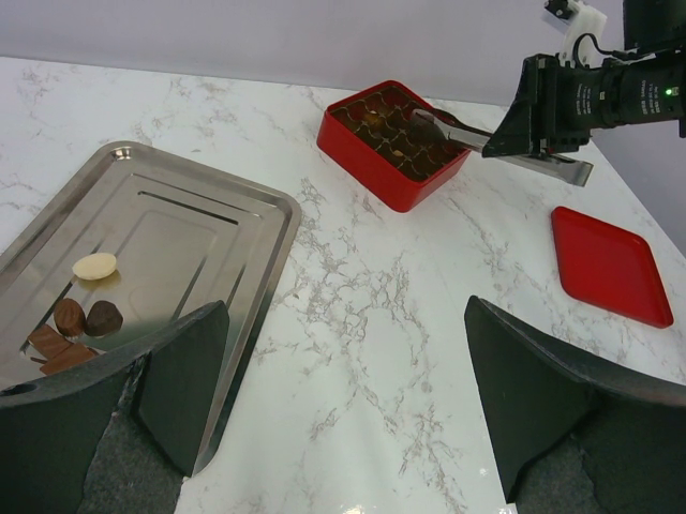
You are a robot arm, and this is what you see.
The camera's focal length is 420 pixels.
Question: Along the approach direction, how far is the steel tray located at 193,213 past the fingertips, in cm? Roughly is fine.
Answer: 28 cm.

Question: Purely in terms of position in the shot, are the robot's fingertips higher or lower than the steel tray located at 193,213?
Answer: Lower.

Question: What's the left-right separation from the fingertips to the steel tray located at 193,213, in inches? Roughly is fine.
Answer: Left 7 in.

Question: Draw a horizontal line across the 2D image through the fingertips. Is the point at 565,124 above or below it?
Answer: Above.

